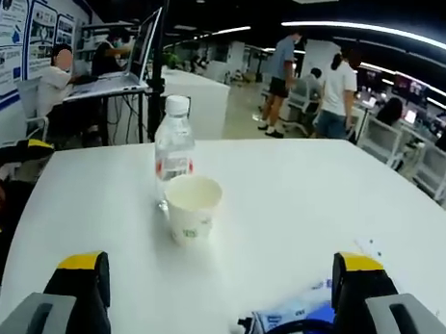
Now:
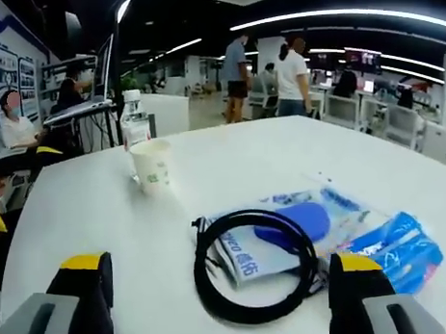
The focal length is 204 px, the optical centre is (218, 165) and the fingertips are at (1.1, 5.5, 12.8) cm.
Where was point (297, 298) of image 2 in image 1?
out of view
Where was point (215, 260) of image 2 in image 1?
out of view
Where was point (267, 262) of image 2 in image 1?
out of view
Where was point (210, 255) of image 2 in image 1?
out of view
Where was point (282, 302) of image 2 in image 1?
out of view
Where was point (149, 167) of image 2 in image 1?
[189, 221]
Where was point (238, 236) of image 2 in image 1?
out of view
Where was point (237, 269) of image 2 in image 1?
out of view
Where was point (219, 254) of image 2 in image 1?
out of view
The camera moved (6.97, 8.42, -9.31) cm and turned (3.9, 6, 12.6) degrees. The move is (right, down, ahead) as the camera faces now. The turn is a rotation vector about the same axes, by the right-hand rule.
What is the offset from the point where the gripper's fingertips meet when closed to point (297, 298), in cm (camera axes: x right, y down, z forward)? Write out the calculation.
In image 1: out of view, so can't triangulate
Depth ≈ 15.3 cm
Right of the camera ≈ 7.5 cm
Down from the camera ≈ 12.6 cm
From the fingertips = (right, down, depth) - fingertips = (7.5, 12.6, 15.3) - (1.1, 5.5, 12.8) = (6.4, 7.1, 2.5) cm
Between the fingers? no
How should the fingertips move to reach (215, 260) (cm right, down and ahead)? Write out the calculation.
In image 1: out of view, so can't triangulate
Depth ≈ 20.8 cm
Right of the camera ≈ -0.3 cm
Down from the camera ≈ 10.5 cm
From the fingertips = (right, down, depth) - fingertips = (-0.3, 10.5, 20.8) - (1.1, 5.5, 12.8) = (-1.4, 5.0, 8.0) cm
Between the fingers? no
